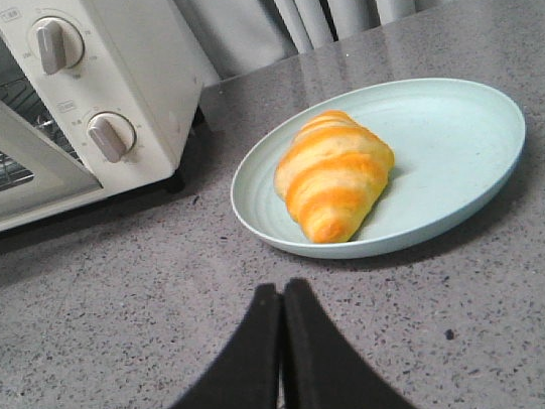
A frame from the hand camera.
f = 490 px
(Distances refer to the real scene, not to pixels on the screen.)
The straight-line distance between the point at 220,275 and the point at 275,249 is 4 cm.
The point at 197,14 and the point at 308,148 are 41 cm apart.
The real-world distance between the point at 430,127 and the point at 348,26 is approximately 30 cm.
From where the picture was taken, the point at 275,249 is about 33 cm away.
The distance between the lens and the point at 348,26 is 62 cm.
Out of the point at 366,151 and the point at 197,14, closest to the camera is the point at 366,151.
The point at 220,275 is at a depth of 32 cm.
